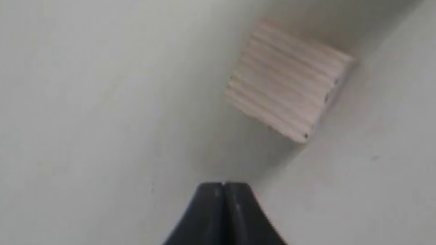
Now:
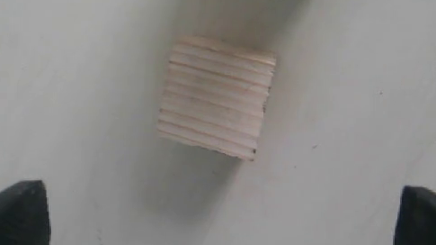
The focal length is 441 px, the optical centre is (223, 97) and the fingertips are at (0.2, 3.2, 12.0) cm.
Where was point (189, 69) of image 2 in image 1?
[266, 47]
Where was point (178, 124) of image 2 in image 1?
[243, 93]
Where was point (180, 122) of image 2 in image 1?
[245, 92]
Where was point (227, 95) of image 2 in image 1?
[295, 77]
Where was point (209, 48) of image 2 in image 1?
[291, 32]
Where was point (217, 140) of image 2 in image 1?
[274, 116]
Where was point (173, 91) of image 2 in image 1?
[247, 63]
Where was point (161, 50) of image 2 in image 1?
[248, 31]
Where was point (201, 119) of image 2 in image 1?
[265, 94]
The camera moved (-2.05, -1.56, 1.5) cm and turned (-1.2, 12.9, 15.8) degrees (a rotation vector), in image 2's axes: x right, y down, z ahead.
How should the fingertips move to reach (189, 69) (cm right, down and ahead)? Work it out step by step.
Match in image 1: (266, 47)
Lens distortion: small
Corrected for the turn = (266, 47) rotated by (1.2, -12.9, -15.8) degrees = (151, 41)
Parallax in x = 151 - 189 = -38 px
Pixels from centre = 151 - 223 = -72 px
Depth = (focal length * move right - pixels from centre * move ahead) / parallax = (441 * (-2.05) - (-72) * 1.5) / (-38) = (-904.05 - (-108)) / (-38) = -796.05 / (-38) = 20.9 cm
Right of the camera = (x - centre x) * depth / focal length = (189 - 223) * 20.9 / 441 = -1.6 cm
Down from the camera = (y - centre y) * depth / focal length = (69 - 97) * 20.9 / 441 = -1.3 cm
From the fingertips = (right, down, depth) - fingertips = (-1.6, -1.3, 20.9) - (0.2, 3.2, 12.0) = (-1.8, -4.5, 8.9) cm
Between the fingers? no
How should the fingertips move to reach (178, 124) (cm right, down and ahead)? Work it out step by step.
Match in image 1: (243, 93)
Lens distortion: small
Corrected for the turn = (243, 93) rotated by (1.2, -12.9, -15.8) degrees = (141, 92)
Parallax in x = 141 - 178 = -37 px
Pixels from centre = 141 - 223 = -82 px
Depth = (focal length * move right - pixels from centre * move ahead) / parallax = (441 * (-2.05) - (-82) * 1.5) / (-37) = (-904.05 - (-123)) / (-37) = -781.05 / (-37) = 21.1 cm
Right of the camera = (x - centre x) * depth / focal length = (178 - 223) * 21.1 / 441 = -2.2 cm
Down from the camera = (y - centre y) * depth / focal length = (124 - 97) * 21.1 / 441 = 1.3 cm
From the fingertips = (right, down, depth) - fingertips = (-2.2, 1.3, 21.1) - (0.2, 3.2, 12.0) = (-2.4, -1.9, 9.1) cm
Between the fingers? no
